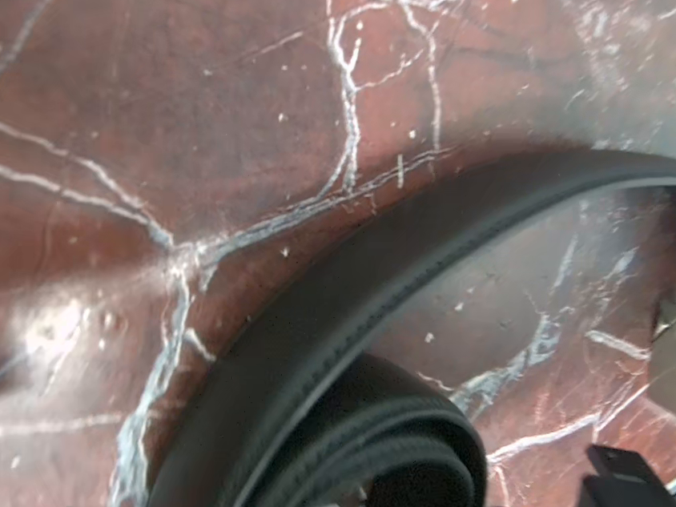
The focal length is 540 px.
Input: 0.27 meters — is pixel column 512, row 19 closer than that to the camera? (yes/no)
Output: yes
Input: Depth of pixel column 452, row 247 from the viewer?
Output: Around 0.146 meters.
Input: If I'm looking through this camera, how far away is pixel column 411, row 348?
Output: It's roughly 0.189 meters from the lens.
